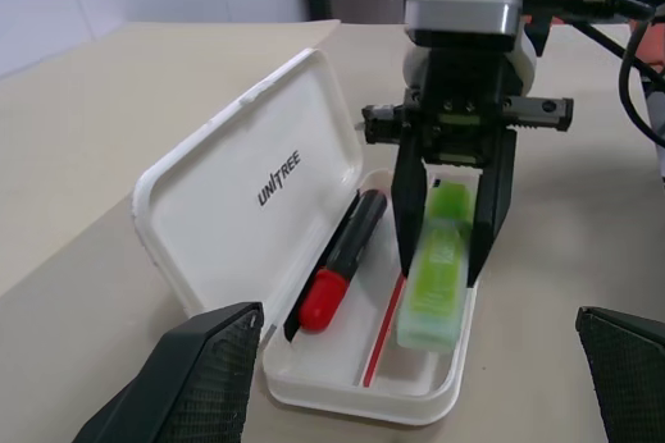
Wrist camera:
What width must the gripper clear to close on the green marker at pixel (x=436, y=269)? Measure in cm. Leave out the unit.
2.5
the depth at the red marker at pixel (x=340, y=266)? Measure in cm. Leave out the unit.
27.3
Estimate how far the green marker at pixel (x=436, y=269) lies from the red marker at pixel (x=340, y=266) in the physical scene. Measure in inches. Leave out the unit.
2.7
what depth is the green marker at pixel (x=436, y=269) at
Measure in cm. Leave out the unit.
22.3
